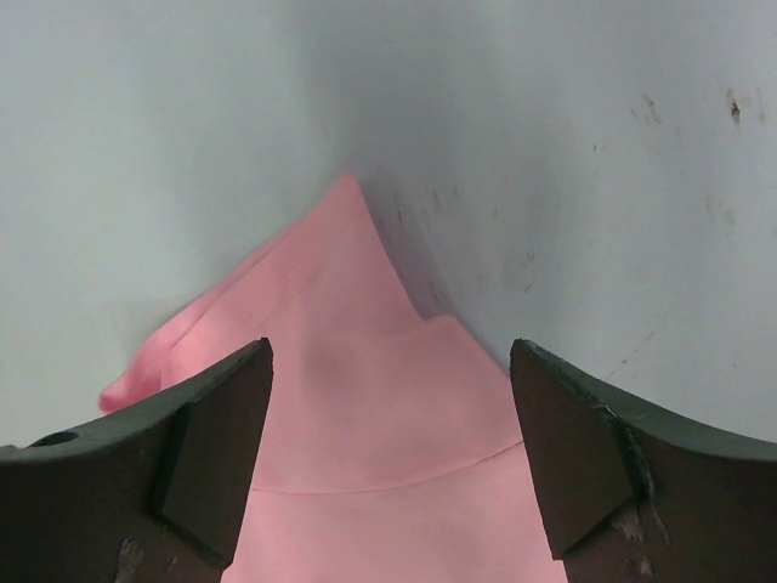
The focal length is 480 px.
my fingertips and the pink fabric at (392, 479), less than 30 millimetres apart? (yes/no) No
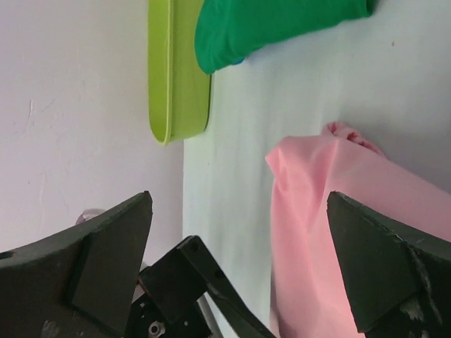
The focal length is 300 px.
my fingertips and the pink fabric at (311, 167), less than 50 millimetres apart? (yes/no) No
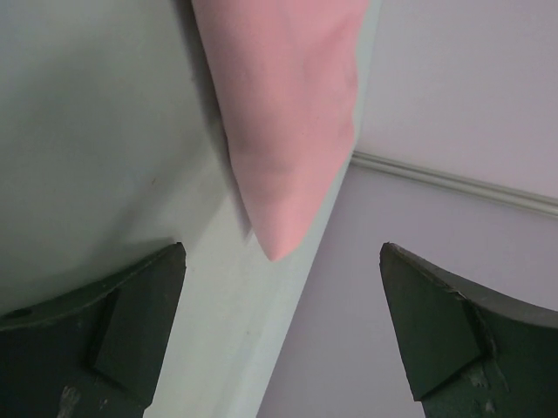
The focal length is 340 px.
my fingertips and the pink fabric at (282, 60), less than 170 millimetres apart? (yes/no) Yes
